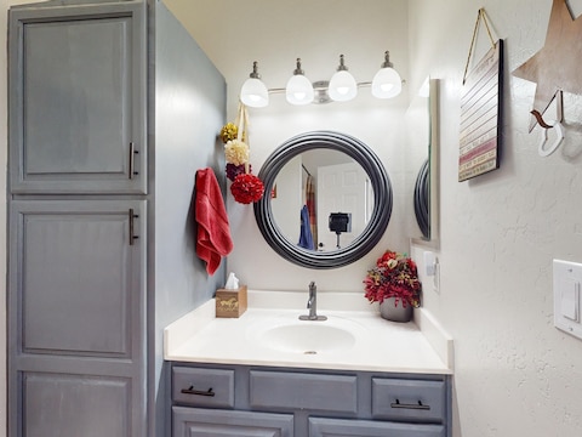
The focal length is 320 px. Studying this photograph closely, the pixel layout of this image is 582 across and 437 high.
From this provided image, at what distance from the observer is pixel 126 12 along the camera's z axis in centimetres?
117

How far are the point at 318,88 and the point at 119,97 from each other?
96 cm

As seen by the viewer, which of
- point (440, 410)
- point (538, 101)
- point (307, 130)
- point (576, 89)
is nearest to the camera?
point (576, 89)

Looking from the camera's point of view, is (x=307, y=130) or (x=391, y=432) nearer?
(x=391, y=432)

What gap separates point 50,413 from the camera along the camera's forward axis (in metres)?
1.22

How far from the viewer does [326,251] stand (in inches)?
67.3

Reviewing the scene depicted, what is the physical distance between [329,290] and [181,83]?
1.20m

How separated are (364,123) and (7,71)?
1489 mm

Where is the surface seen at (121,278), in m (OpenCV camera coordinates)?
(-0.59, 0.21, 1.16)

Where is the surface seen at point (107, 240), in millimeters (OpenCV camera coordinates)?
(-640, 79, 1174)

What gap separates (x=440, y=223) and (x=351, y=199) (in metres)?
0.61

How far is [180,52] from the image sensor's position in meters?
1.32

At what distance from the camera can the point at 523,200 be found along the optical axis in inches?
23.8

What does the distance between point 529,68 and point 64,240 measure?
4.75ft

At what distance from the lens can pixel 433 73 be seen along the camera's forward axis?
120 cm

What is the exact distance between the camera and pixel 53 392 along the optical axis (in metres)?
1.22

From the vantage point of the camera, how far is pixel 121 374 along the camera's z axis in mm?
1166

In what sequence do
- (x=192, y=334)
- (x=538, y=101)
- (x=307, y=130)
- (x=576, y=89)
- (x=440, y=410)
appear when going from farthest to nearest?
(x=307, y=130), (x=192, y=334), (x=440, y=410), (x=538, y=101), (x=576, y=89)

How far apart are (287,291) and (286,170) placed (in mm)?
663

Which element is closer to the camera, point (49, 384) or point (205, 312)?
point (49, 384)

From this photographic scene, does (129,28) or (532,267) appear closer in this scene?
(532,267)

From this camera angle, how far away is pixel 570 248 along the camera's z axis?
475mm

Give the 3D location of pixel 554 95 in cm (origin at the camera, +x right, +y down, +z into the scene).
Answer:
(43, -20, 49)
